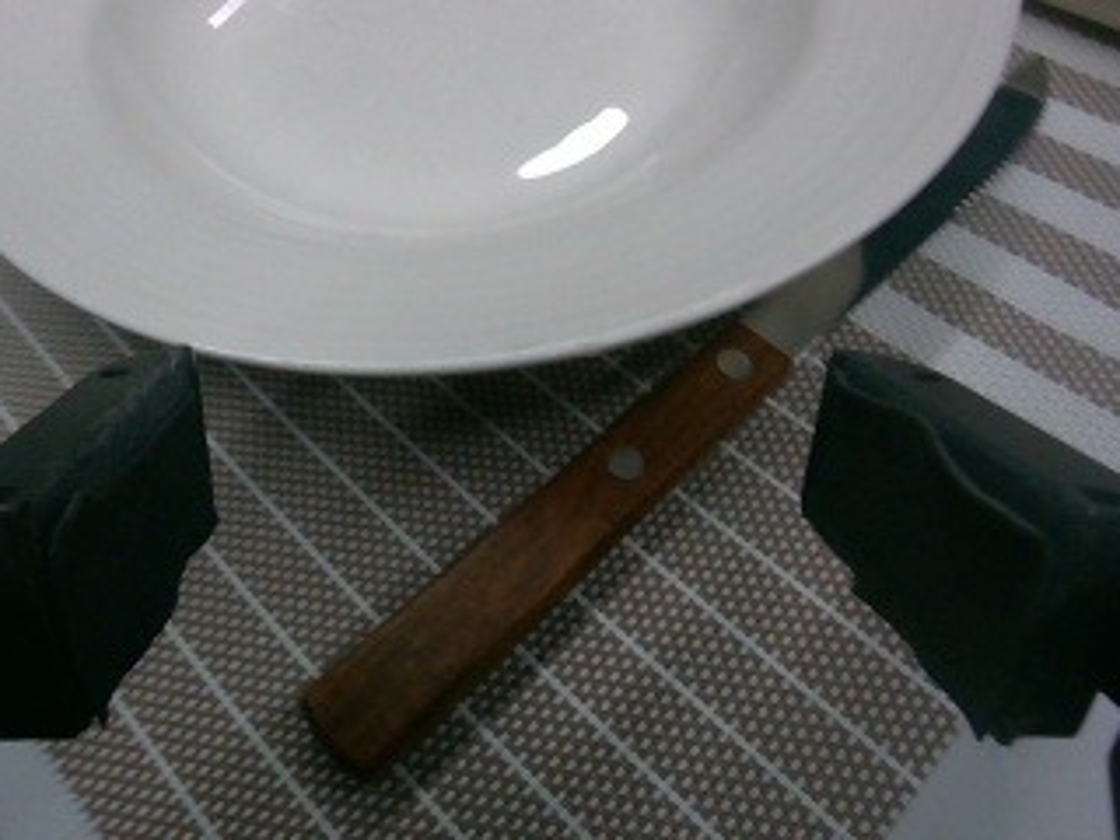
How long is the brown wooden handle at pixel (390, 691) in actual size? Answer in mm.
around 100 mm
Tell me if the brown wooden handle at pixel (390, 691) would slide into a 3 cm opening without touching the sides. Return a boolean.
true
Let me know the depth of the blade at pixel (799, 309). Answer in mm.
About 144 mm.
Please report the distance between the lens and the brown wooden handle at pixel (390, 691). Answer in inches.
The brown wooden handle at pixel (390, 691) sits about 4.5 in away.
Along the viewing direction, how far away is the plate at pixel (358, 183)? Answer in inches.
About 6.3 in.
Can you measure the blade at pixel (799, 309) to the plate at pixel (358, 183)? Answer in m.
Somewhere around 0.092 m.
